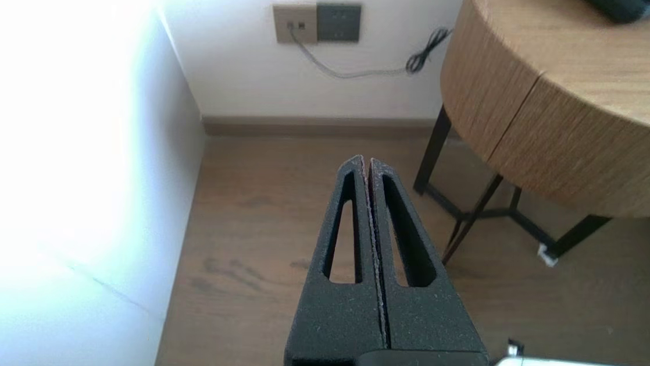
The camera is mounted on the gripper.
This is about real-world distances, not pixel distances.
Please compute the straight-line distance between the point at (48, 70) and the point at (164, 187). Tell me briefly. ~37.0 cm
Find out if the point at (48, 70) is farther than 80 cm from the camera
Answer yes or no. no
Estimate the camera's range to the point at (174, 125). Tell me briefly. Close to 85.4 cm.
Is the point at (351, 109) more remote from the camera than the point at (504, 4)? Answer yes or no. yes
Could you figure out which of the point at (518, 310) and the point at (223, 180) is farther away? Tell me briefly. It's the point at (223, 180).
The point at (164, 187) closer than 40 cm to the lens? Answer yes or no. no
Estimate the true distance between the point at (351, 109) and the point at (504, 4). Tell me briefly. Straight line: 57.7 cm.
